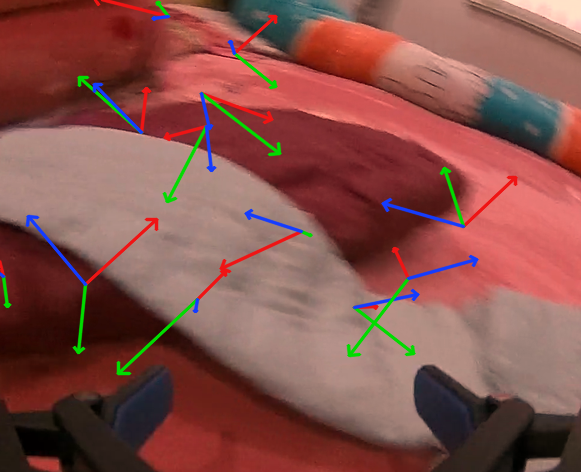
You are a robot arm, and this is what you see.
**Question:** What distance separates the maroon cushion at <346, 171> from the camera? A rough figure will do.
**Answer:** approximately 374 millimetres

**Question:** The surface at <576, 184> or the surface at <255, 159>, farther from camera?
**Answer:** the surface at <576, 184>

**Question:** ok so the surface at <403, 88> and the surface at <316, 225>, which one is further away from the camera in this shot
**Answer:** the surface at <403, 88>

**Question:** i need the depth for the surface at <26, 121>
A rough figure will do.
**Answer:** approximately 486 millimetres

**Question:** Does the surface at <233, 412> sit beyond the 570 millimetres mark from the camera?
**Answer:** nope

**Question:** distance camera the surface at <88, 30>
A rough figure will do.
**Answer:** approximately 480 millimetres

